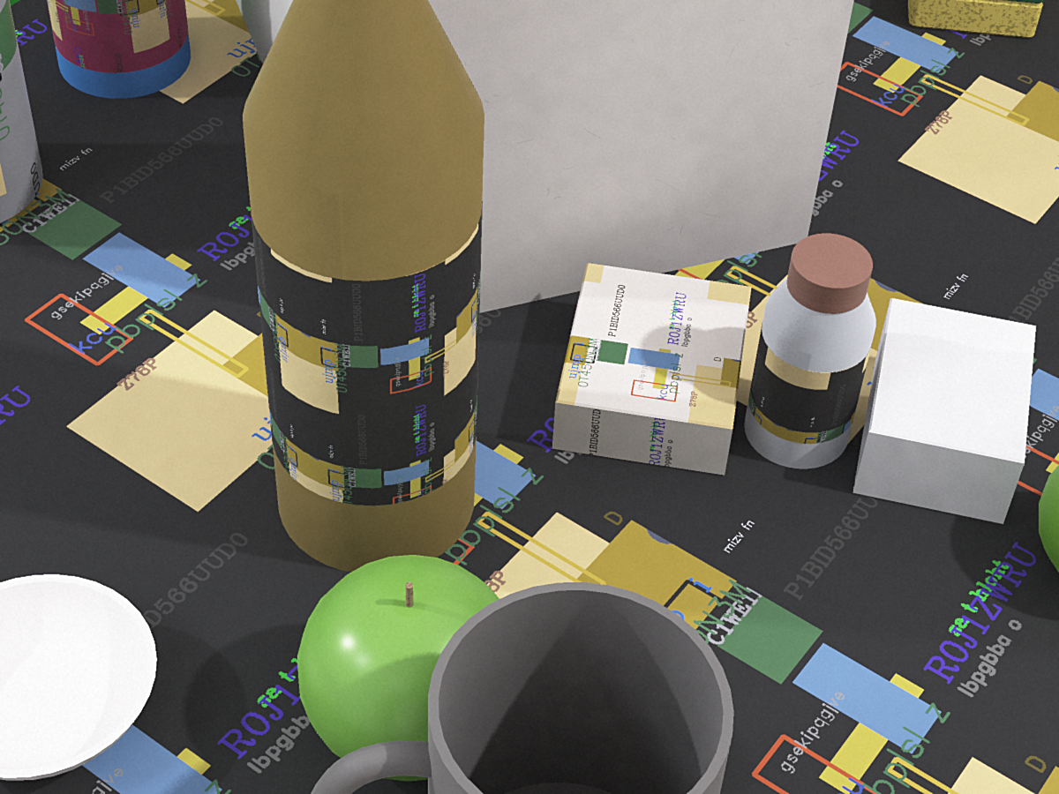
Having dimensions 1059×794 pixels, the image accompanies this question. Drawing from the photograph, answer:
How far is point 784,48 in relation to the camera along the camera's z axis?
74.7cm

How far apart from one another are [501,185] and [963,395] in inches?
7.85

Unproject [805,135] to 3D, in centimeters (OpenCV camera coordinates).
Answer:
(11.6, -11.0, 78.7)

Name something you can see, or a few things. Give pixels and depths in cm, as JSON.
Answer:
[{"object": "box", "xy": [947, 411], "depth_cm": 71.4}]

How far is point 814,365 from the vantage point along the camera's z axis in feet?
2.293

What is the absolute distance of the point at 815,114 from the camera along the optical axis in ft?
2.558

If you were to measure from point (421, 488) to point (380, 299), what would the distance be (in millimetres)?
98

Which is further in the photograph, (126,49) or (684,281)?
(126,49)

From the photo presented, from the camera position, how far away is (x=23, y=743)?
25.04 inches

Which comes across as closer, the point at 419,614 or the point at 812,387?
the point at 419,614

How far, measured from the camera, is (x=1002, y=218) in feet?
2.792

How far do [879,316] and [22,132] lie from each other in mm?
377

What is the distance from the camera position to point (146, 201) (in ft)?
2.744

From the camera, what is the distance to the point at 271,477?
2.386ft

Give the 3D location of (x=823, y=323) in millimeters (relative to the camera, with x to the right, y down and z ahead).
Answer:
(109, -27, 690)

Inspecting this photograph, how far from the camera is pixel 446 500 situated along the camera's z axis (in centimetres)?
68.4

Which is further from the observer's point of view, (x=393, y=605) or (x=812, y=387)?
(x=812, y=387)

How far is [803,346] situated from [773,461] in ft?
0.216
